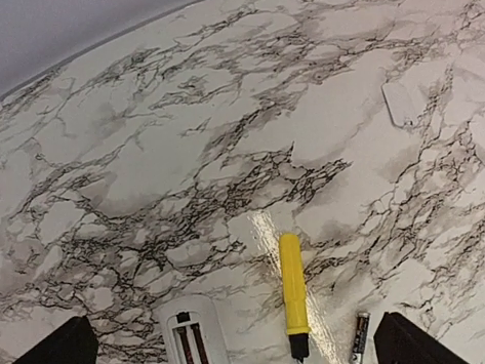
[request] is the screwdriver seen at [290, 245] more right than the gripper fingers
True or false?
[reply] true
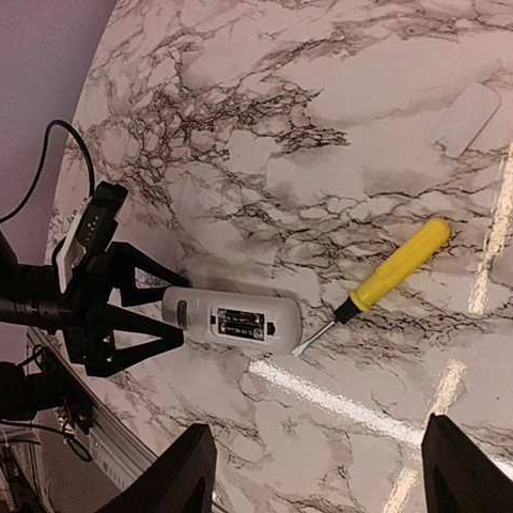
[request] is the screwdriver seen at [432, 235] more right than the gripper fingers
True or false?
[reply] true
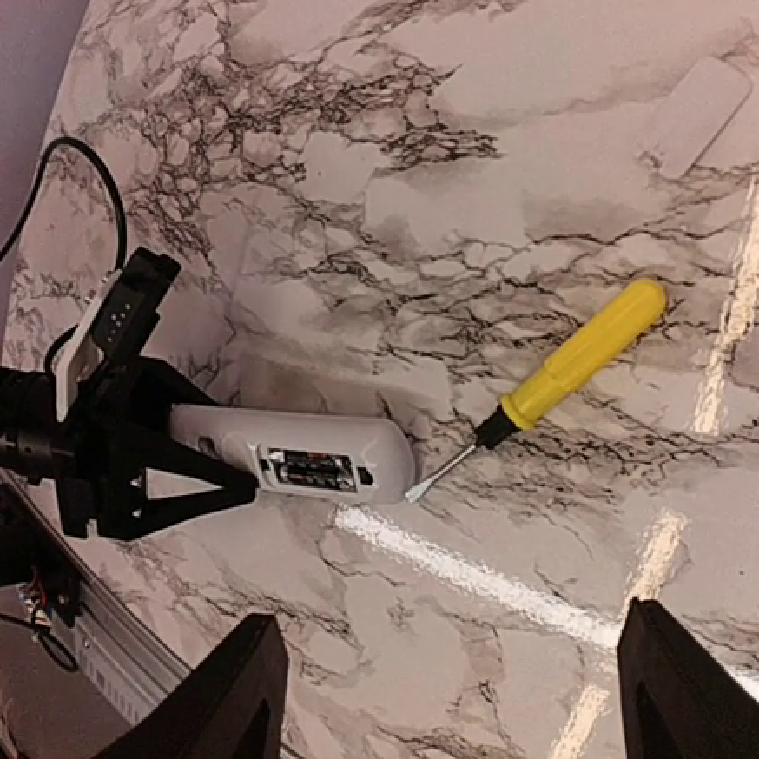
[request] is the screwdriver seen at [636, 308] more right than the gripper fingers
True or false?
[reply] true
